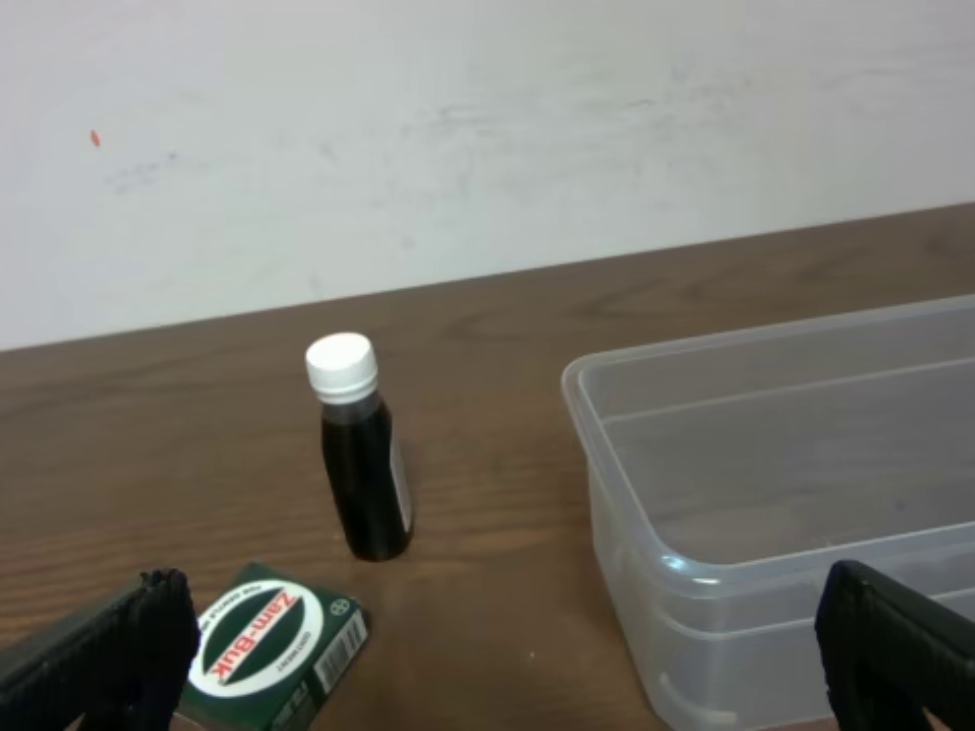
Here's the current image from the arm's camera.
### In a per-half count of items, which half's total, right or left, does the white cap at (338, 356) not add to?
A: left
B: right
B

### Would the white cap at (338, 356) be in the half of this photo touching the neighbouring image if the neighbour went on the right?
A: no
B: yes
A

